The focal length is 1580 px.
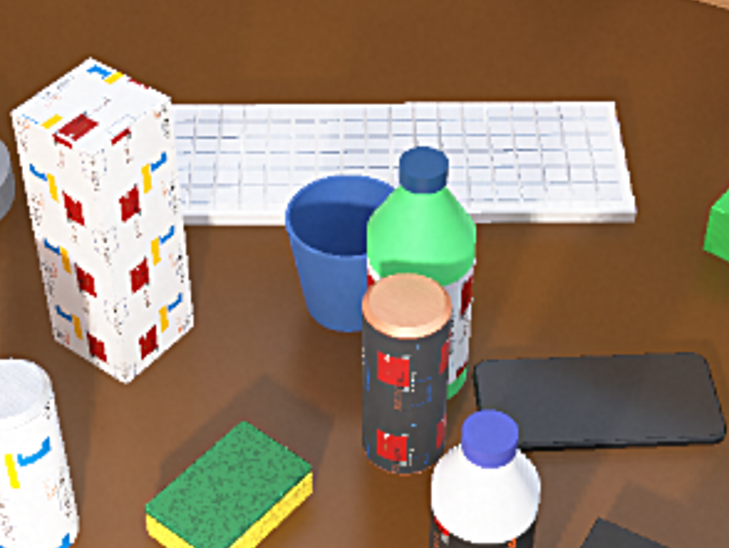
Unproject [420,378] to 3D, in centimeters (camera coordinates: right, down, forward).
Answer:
(3.3, 6.2, 94.1)

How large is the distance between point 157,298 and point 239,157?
0.640 ft

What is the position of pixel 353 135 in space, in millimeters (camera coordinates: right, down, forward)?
(-9, -108, 1225)

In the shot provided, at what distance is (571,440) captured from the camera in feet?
3.34

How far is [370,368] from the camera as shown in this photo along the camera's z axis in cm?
94.9

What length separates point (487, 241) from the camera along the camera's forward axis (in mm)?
1163

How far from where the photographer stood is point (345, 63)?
131.9 centimetres

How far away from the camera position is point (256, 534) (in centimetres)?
96.0

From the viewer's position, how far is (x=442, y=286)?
94.5 cm

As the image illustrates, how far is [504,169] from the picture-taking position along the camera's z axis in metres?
1.20

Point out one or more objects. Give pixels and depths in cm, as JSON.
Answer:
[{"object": "cup", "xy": [335, 231], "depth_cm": 111.4}, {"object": "can", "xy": [18, 459], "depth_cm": 88.4}]

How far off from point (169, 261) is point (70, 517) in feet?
0.61

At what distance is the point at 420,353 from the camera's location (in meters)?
0.93
